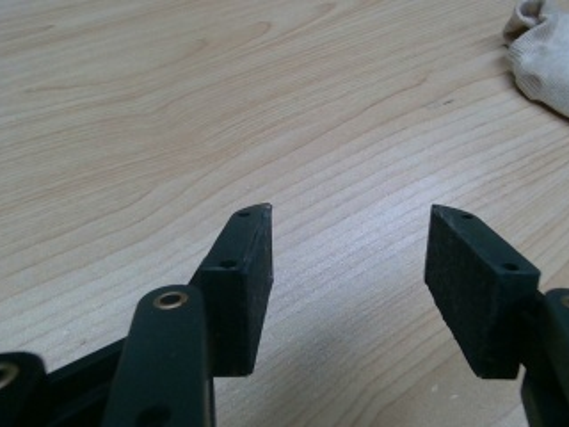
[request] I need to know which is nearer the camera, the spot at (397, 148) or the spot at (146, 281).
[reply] The spot at (146, 281)
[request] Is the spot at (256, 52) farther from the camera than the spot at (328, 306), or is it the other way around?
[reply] The spot at (256, 52)
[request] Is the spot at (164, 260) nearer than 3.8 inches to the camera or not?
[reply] Nope
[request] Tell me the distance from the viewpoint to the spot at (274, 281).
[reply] 5.6 inches
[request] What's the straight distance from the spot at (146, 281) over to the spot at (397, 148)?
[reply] 4.9 inches
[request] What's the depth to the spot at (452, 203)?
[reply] 6.4 inches
